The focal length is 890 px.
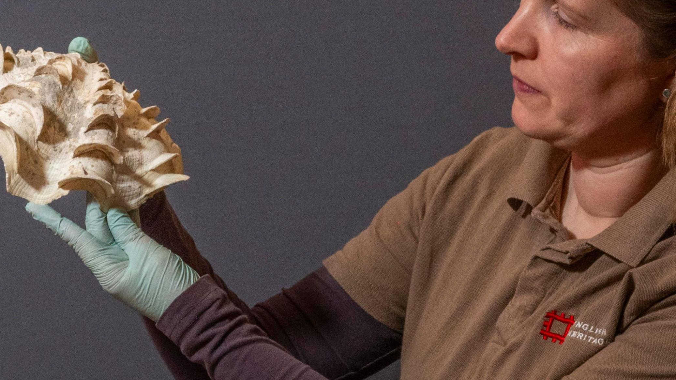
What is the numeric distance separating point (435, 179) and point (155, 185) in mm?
425

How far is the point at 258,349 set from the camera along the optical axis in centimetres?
101

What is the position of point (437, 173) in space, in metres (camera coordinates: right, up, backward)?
(0.14, 0.02, -1.30)

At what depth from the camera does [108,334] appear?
1.66 m

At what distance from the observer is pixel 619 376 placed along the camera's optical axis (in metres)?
0.91

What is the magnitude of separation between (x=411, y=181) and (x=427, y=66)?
231mm

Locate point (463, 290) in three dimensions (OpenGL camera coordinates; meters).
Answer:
(0.17, -0.13, -1.19)

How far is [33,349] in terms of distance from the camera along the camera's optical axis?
1.63 m

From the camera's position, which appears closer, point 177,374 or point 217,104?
point 177,374

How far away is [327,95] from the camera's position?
166cm

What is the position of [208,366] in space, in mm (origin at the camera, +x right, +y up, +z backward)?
(-151, -205, -1032)

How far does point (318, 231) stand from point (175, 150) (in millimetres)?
625

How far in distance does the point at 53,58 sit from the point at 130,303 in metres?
0.31

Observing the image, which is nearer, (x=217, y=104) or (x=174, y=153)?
(x=174, y=153)

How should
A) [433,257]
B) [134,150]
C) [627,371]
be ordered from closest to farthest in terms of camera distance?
[627,371] → [134,150] → [433,257]

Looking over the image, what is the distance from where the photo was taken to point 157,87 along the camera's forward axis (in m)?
1.61

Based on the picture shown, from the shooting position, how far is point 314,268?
1.70 m

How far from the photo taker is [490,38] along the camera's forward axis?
5.58 ft

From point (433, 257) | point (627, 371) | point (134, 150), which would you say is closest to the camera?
point (627, 371)

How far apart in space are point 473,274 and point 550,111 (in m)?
0.26

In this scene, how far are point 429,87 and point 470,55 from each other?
0.10 meters

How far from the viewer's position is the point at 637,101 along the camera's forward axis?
1021mm
